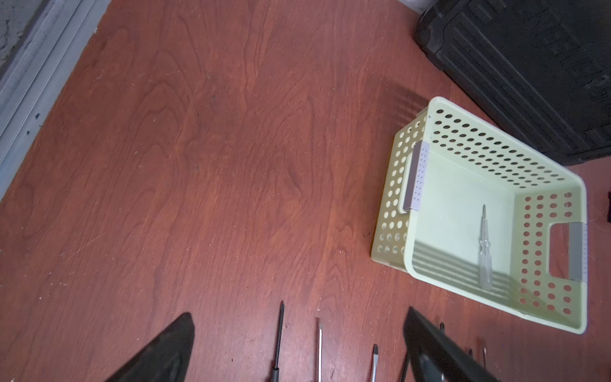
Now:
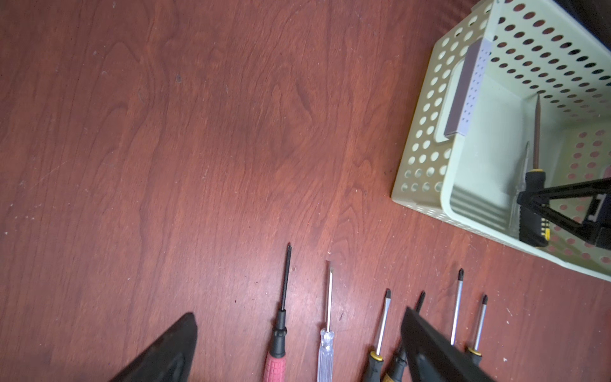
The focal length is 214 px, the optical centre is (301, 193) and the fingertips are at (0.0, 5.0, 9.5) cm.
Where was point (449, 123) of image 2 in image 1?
[405, 200]
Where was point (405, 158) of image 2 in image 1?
[379, 223]
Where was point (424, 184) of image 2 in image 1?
[393, 247]
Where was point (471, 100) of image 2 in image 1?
[419, 184]
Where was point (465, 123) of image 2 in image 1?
[416, 201]
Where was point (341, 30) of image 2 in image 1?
[322, 128]
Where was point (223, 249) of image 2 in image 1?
[223, 309]
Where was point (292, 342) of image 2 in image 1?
out of view
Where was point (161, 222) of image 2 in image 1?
[171, 285]
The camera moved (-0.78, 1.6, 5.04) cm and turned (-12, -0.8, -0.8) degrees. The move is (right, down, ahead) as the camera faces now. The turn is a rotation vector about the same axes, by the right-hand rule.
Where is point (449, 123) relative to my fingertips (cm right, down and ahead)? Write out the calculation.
In image 1: (405, 200)
Lens distortion: small
Corrected for the turn = (405, 200) rotated by (12, 0.8, 0.8) degrees = (410, 156)
Disparity in x = 410 - 449 = -39 px
Pixels from centre = 410 - 301 = 109 px
Depth = (focal length * move right - pixels from centre * move ahead) / disparity = (214 * (-0.78) - 109 * 5.04) / (-39) = (-166.92 - 549.36) / (-39) = -716.28 / (-39) = 18.4 cm
Right of the camera ~ 12.7 cm
Down from the camera ~ -5.7 cm
Offset = (right, down, depth) - fingertips = (12.7, -5.7, 18.4) - (0.0, 5.0, 9.5) = (12.7, -10.7, 8.9) cm
Is that point where the fingertips would close? no
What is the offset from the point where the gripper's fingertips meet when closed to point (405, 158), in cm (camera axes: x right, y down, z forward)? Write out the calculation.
In image 1: (379, 223)
Lens distortion: small
Corrected for the turn = (379, 223) rotated by (12, 0.8, 0.8) degrees = (382, 179)
Disparity in x = 382 - 405 = -23 px
Pixels from centre = 382 - 301 = 81 px
Depth = (focal length * move right - pixels from centre * move ahead) / disparity = (214 * (-0.78) - 81 * 5.04) / (-23) = (-166.92 - 408.24) / (-23) = -575.16 / (-23) = 25.0 cm
Right of the camera ~ 12.2 cm
Down from the camera ~ -3.9 cm
Offset = (right, down, depth) - fingertips = (12.2, -3.9, 25.0) - (0.0, 5.0, 9.5) = (12.2, -8.9, 15.5) cm
Is that point where the fingertips would close? no
